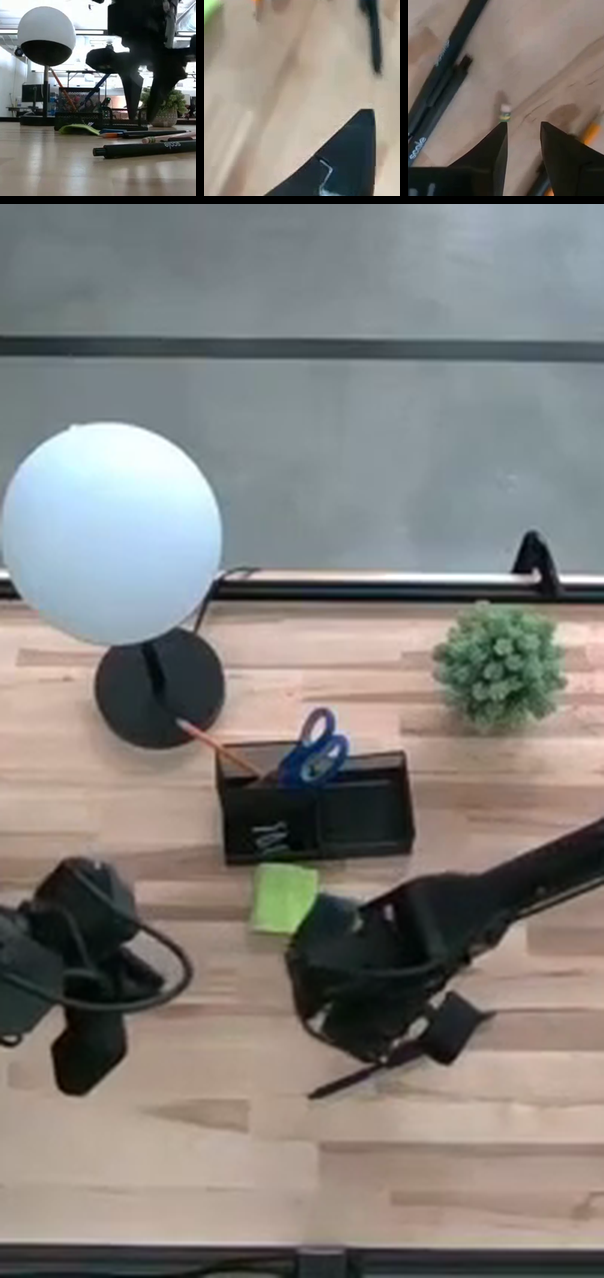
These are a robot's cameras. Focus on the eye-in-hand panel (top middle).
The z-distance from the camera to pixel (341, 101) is 353 millimeters.
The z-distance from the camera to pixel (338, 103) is 352 millimeters.
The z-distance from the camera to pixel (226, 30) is 345 millimeters.
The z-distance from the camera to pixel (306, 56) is 355 millimeters.
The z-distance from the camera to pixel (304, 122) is 341 millimeters.
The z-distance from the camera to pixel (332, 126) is 346 millimeters.
